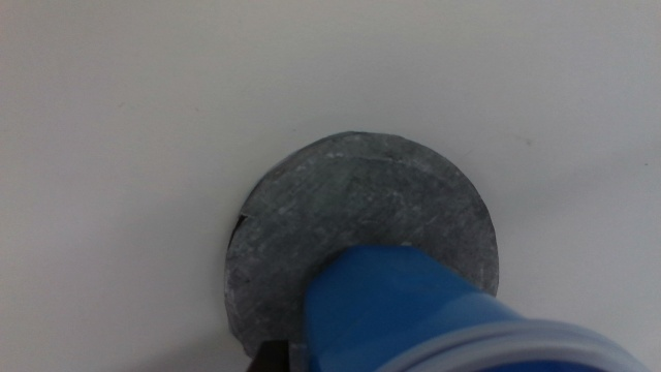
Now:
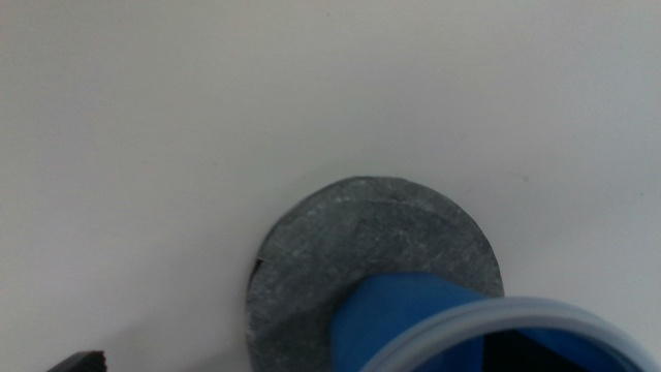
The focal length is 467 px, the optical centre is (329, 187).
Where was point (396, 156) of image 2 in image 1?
[394, 111]
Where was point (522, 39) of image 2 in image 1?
out of view
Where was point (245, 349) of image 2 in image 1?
[224, 309]
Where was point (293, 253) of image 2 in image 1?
[279, 210]
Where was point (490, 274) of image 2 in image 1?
[484, 241]
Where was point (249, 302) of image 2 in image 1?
[230, 259]
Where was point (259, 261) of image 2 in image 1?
[242, 217]
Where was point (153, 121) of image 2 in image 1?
[129, 56]
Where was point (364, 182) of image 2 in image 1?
[358, 137]
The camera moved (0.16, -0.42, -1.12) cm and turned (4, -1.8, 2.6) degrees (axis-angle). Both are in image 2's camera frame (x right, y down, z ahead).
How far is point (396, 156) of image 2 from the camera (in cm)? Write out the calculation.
Match in image 1: (394, 111)
Lens distortion: small
With the camera's turn undone = (394, 111) rotated by (-4, 1.8, -2.6) degrees = (406, 141)
Shift in y = 141 − 156 = -15 px
Pixels from centre = 141 − 187 = -46 px
Depth = (focal length × move down − pixels from centre × move ahead) ÷ shift = (467 × (-0.42) − (-46) × (-1.12)) ÷ (-15) = (-196.14 − 51.52) ÷ (-15) = -247.66 ÷ (-15) = 16.5 cm
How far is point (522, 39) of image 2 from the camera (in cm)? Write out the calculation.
Match in image 1: out of view, so can't triangulate
Estimated depth ≈ 15.9 cm
